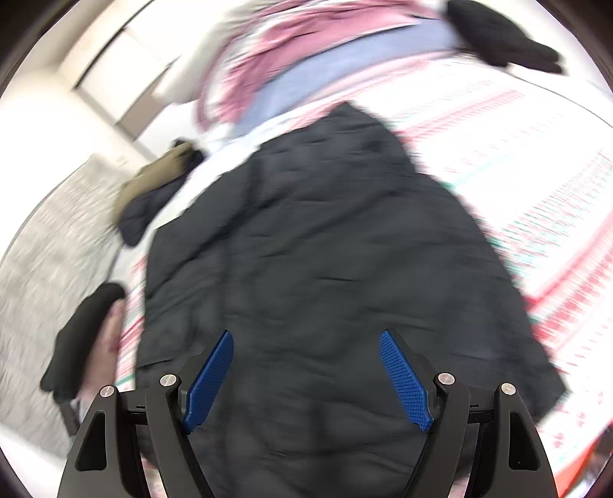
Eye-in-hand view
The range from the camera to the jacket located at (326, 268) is 239 mm.
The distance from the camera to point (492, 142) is 230 mm.
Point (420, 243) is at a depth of 196 mm.
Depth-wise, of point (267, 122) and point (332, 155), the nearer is point (332, 155).
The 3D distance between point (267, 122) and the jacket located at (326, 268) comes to 611 mm.
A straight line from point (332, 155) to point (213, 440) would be 403 mm long.
